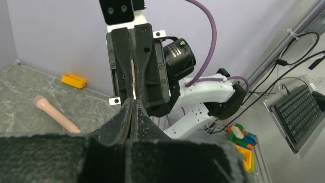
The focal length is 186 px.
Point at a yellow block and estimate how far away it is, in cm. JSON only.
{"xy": [74, 81], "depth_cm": 87.3}
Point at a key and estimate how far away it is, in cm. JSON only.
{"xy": [132, 77], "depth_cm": 17.8}
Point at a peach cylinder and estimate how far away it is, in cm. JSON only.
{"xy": [56, 115], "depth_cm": 71.4}
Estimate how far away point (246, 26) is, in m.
0.658
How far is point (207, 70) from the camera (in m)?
0.785
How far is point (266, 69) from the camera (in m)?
0.659
